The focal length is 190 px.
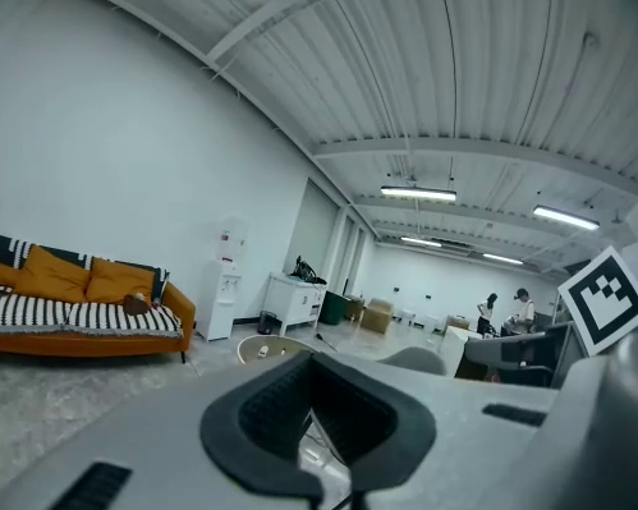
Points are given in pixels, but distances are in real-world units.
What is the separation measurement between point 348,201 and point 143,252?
430.6 centimetres

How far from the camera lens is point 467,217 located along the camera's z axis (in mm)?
3381

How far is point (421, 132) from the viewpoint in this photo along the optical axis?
6.706 ft

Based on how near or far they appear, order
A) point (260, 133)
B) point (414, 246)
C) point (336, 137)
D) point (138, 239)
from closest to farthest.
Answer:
1. point (138, 239)
2. point (260, 133)
3. point (336, 137)
4. point (414, 246)

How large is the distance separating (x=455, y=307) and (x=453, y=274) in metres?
1.035

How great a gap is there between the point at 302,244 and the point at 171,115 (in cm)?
284.9

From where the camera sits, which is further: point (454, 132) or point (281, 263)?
point (281, 263)

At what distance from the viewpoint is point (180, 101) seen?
1339 mm

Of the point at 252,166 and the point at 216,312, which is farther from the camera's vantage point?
the point at 252,166

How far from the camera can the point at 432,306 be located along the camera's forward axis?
552.0cm

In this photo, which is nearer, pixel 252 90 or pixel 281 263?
pixel 252 90

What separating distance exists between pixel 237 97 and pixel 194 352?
2785mm

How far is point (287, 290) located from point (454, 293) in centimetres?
540.5

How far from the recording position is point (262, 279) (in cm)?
273.7

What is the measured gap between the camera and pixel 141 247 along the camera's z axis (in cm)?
136.1

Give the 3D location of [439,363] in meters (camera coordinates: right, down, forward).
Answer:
(0.565, 0.503, 0.757)

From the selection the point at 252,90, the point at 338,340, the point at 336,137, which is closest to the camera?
the point at 252,90

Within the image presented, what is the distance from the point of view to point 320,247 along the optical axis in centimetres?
435.5

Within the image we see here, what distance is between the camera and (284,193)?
283.2cm

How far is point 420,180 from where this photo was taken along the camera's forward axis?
10.384 ft

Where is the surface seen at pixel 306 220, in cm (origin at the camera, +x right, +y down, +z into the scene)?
(-24.3, -66.6, 369.0)

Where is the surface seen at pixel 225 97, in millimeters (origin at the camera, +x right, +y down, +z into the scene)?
(-1026, -1783, 1707)

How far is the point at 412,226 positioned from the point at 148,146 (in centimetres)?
608.3
